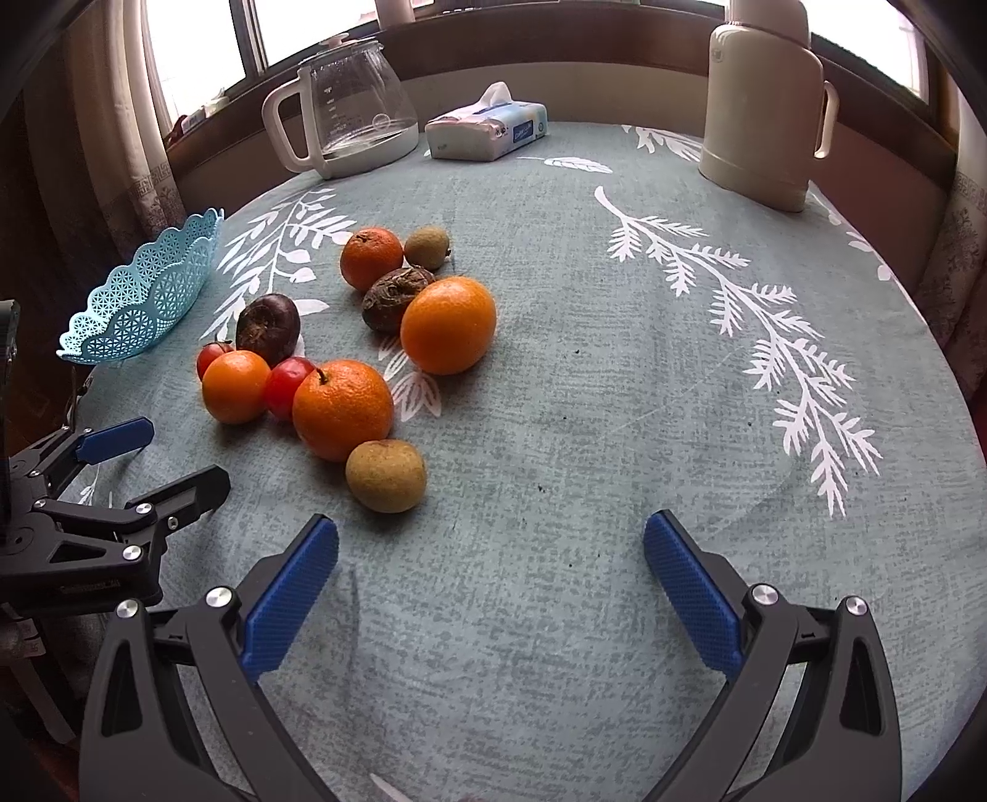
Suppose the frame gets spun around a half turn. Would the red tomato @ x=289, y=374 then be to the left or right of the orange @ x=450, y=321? right
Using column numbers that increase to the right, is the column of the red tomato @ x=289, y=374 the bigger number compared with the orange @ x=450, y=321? no
